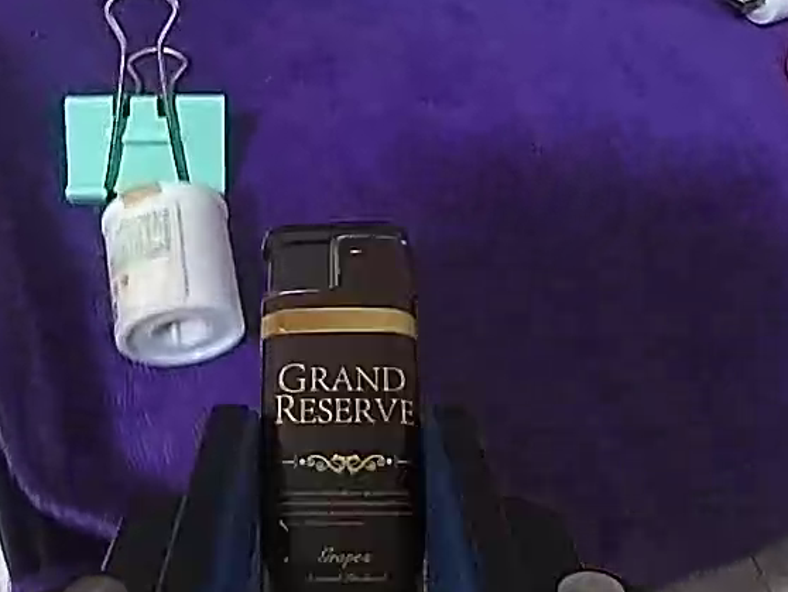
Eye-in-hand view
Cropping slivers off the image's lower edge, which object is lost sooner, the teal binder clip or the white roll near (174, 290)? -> the white roll
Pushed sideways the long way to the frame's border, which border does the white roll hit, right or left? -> right
